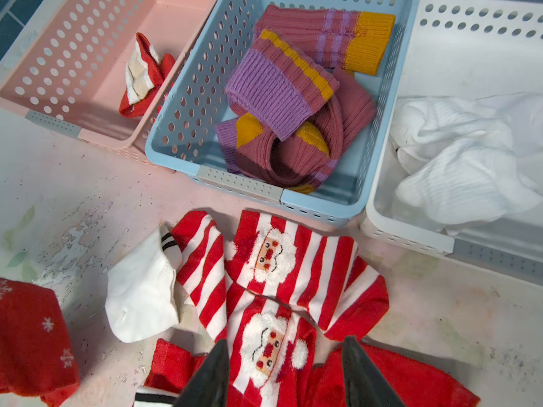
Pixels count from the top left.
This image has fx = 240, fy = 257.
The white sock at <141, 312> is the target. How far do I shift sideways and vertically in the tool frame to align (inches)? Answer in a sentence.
The in-plane displacement from the gripper axis to the white sock at <141, 312> amounts to 5.7 inches left and 4.4 inches down.
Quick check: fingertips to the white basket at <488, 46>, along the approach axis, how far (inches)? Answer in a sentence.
The along-axis distance from the fingertips to the white basket at <488, 46> works out to 11.7 inches.
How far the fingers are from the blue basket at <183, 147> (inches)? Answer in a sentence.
The gap from the gripper tips to the blue basket at <183, 147> is around 9.5 inches.
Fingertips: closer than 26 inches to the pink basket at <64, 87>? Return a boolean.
true
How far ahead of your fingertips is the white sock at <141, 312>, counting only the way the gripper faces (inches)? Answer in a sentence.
The remaining forward travel before the fingers are even with the white sock at <141, 312> is 4.5 inches.
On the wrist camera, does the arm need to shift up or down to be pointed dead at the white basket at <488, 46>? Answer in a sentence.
Seen from the hand camera, aiming at the white basket at <488, 46> calls for a shift up.
